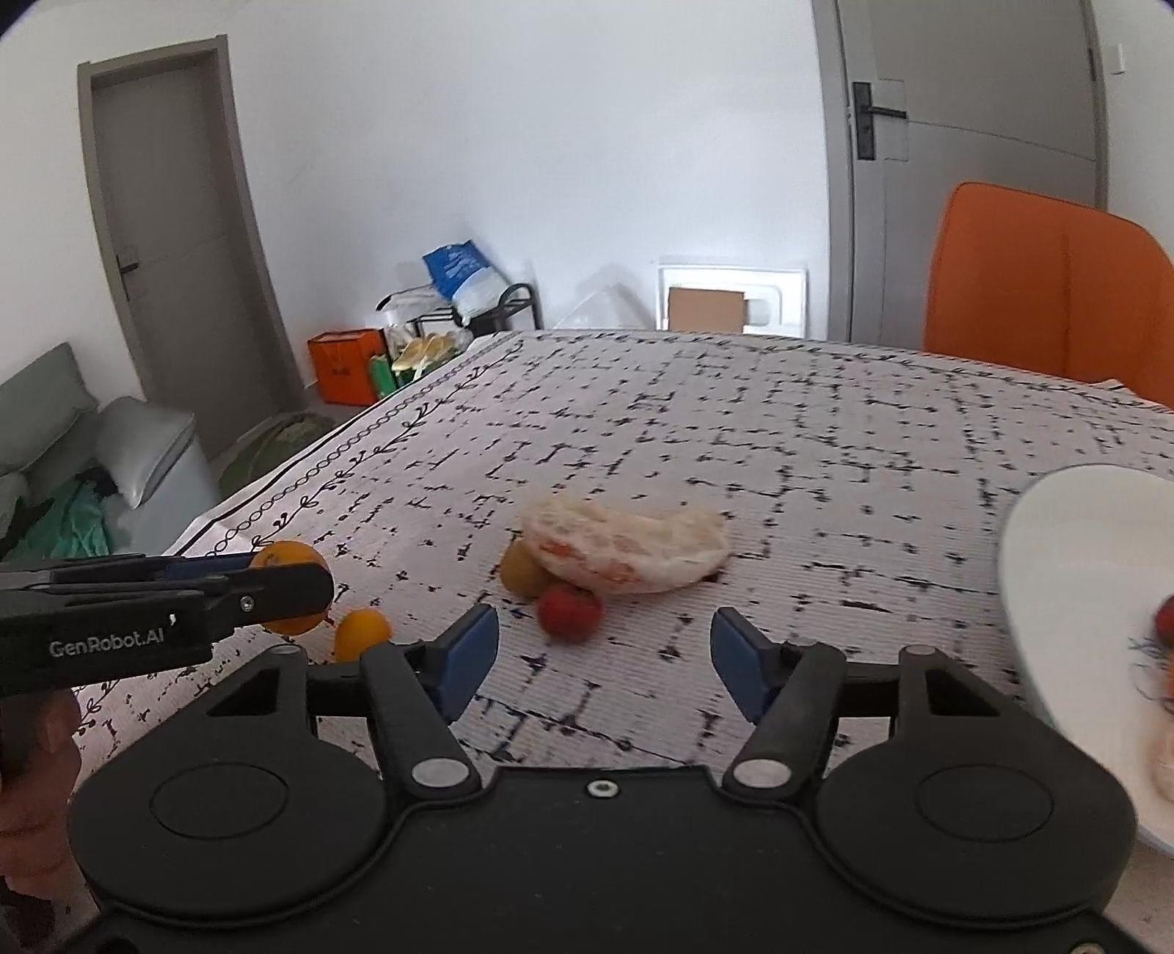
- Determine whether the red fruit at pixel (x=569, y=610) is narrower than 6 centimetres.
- yes
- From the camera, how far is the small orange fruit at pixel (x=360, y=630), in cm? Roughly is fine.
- 18 centimetres
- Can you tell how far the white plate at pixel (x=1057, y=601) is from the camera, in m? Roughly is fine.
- 0.15 metres
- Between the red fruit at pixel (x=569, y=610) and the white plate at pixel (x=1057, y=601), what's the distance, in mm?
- 188 millimetres
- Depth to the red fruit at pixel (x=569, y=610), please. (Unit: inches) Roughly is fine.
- 7 inches
